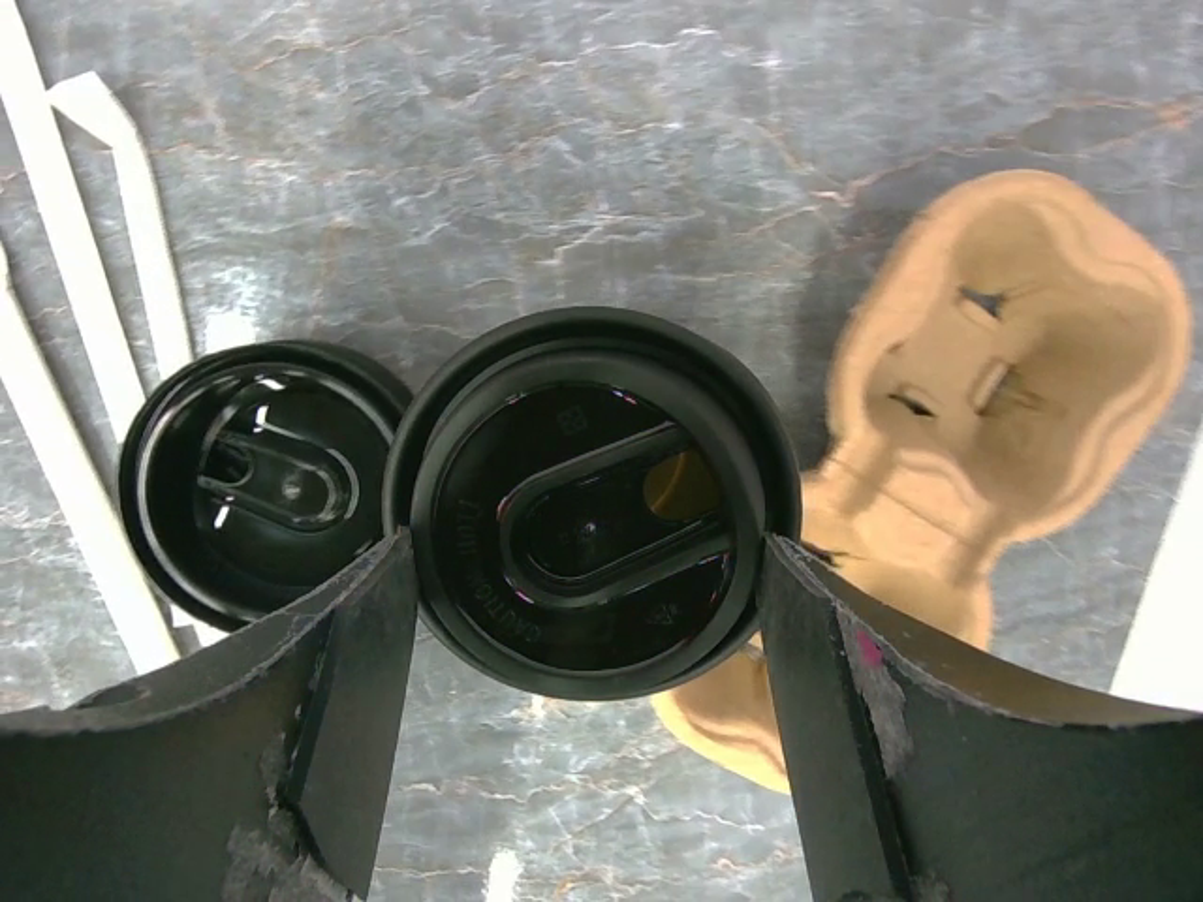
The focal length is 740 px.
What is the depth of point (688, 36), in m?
0.248
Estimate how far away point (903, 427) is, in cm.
25.0
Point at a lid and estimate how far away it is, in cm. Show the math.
Location: (591, 478)
Endpoints: (520, 319), (669, 684)
Span in pixels = √((669 - 520)² + (684 - 319)²) = 394 px
Actual span ≈ 8.1 cm
Distance from the camera = focal length · actual span / span in pixels = 740 · 8.1 / 394 = 15.2 cm
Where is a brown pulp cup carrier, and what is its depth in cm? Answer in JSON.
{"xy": [1012, 356], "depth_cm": 27.0}
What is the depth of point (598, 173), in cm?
25.5
